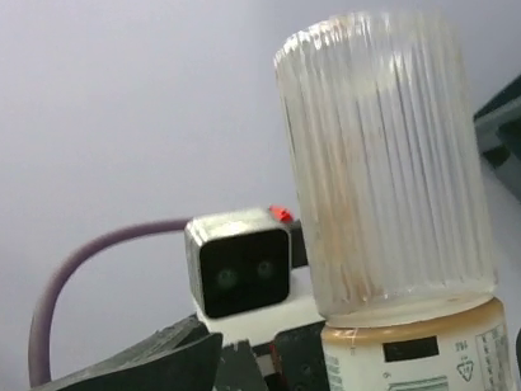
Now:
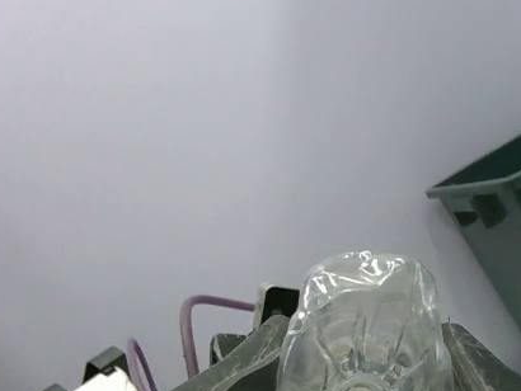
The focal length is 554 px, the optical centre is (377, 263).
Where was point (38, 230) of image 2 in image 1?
[47, 260]
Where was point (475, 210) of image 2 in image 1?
[504, 142]
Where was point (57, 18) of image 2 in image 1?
[20, 33]
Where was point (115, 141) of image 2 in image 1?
[104, 151]
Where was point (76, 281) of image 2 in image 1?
[96, 305]
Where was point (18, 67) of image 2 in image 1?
out of view
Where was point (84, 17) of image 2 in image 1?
[46, 25]
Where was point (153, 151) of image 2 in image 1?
[146, 154]
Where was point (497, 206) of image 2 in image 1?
out of view
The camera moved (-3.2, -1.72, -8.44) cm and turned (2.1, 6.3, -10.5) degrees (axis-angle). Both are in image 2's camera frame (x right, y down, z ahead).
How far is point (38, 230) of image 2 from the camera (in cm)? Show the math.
In image 1: (47, 260)
Lens distortion: small
With the camera's turn undone = (47, 260) rotated by (-2.1, -6.3, 10.5) degrees = (-36, 210)
Disparity in x = -36 − 38 = -74 px
Pixels from centre = -36 − 377 = -413 px
Depth = (focal length × move right − pixels from centre × move ahead) ÷ disparity = (554 × (-3.2) − (-413) × (-8.44)) ÷ (-74) = (-1772.8 − 3485.72) ÷ (-74) = -5258.52 ÷ (-74) = 71.1 cm
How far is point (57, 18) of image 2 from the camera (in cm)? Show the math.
In image 1: (20, 33)
Lens distortion: too large to triangulate
Depth by eye ≈ 70.6 cm
